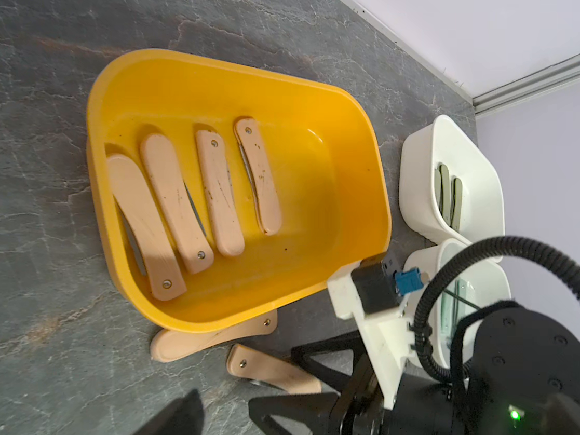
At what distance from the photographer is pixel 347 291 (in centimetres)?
21.0

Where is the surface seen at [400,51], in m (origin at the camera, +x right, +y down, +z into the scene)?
(0.181, -0.252, 0.543)

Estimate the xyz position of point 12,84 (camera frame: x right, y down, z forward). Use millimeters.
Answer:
(-161, -75, 250)

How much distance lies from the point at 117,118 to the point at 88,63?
3.9cm

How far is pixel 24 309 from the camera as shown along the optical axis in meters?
0.24

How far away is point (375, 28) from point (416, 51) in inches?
4.51

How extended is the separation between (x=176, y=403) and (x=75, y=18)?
273 mm

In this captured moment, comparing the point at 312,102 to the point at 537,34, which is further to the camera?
the point at 537,34

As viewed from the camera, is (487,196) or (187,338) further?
(487,196)

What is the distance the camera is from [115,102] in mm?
253

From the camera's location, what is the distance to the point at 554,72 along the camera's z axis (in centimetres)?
62.3

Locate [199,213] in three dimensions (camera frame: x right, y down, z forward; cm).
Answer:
(-6.8, -0.3, 30.1)

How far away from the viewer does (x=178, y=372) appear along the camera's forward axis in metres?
0.28

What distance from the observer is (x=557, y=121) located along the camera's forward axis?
629mm

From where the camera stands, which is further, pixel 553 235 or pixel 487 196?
pixel 553 235

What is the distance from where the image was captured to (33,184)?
0.25 meters

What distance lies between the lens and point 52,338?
24.0 centimetres

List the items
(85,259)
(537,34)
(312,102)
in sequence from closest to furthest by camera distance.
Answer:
1. (85,259)
2. (312,102)
3. (537,34)

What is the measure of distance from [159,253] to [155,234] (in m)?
0.01

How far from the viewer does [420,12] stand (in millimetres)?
522

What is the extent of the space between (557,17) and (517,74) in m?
0.16

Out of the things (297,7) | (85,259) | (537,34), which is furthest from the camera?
(537,34)

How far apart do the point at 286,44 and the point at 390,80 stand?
0.20m
